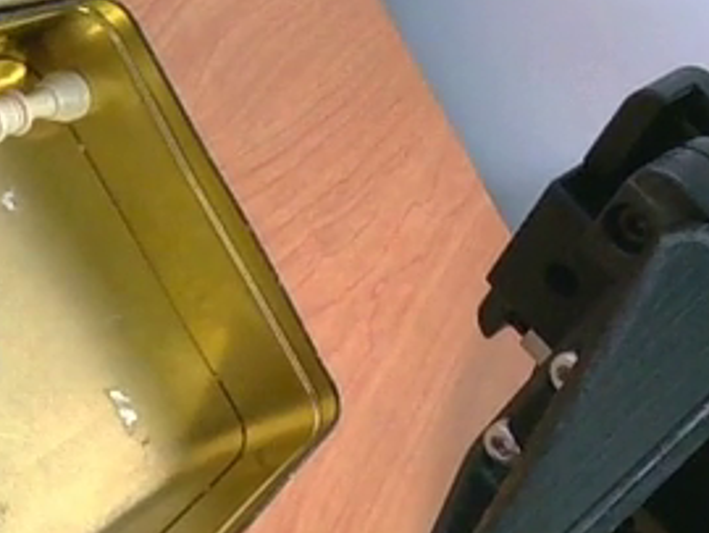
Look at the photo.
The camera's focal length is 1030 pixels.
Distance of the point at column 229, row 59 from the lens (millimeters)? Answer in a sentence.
The point at column 229, row 59 lies at roughly 493 mm from the camera.
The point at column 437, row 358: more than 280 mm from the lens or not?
Yes.
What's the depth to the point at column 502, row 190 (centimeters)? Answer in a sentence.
The point at column 502, row 190 sits 75.0 cm from the camera.
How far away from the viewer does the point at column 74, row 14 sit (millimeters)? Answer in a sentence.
The depth of the point at column 74, row 14 is 358 mm.
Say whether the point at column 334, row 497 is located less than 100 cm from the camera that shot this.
Yes.
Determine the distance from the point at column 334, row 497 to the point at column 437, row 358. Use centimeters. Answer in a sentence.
The point at column 437, row 358 lies at a distance from the point at column 334, row 497 of about 13.0 cm.
